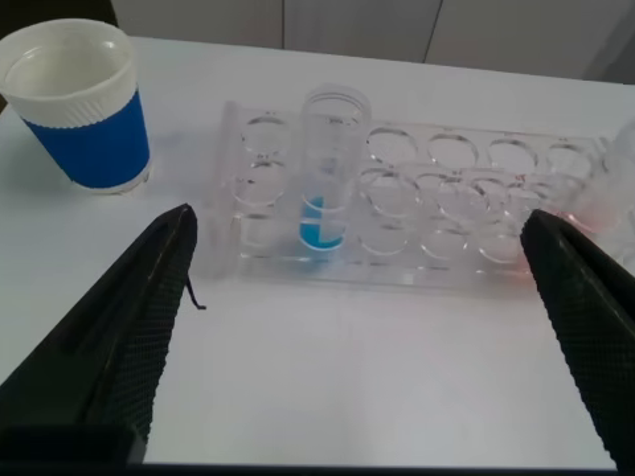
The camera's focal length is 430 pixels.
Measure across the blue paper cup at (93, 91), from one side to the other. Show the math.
Real size ≈ 7.6 cm
Opposite edges: (37, 139), (134, 57)
Apparent size = √((134 − 37)² + (139 − 57)²) = 127 px
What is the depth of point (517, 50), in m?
0.96
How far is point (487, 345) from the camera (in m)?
0.26
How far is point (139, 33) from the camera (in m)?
1.00
